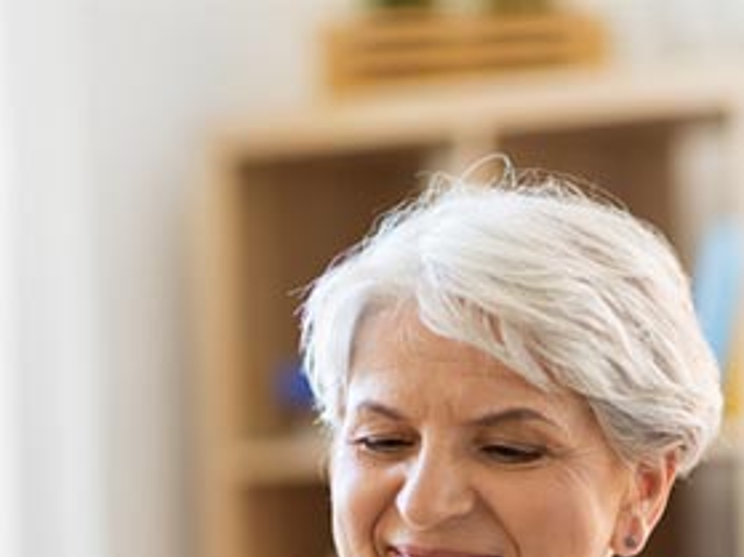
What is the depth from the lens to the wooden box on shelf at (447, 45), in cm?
485.7
